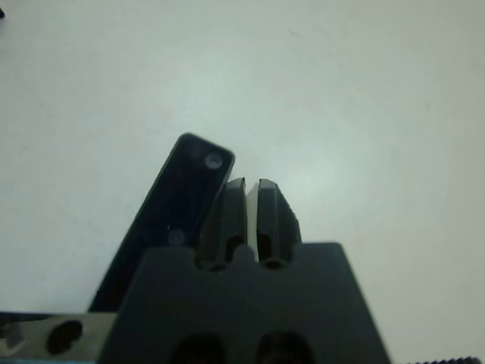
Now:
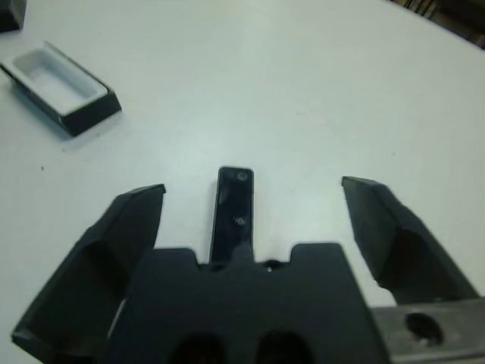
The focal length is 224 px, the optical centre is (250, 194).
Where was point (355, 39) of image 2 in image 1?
out of view
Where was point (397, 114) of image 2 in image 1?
[451, 49]
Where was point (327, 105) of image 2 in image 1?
[346, 20]
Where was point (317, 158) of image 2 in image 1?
[312, 111]
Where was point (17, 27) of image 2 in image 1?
out of view
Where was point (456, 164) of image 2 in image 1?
out of view
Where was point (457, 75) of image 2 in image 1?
out of view
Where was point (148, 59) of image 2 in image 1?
out of view
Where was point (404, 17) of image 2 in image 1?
out of view
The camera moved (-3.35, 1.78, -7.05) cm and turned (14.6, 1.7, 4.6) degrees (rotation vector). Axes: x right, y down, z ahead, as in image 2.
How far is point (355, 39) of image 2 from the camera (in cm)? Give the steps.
In image 1: out of view, so can't triangulate
Estimated depth ≈ 33.1 cm
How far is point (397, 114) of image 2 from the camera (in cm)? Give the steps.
In image 1: (451, 49)
Lens distortion: too large to triangulate
Estimated depth ≈ 25.8 cm
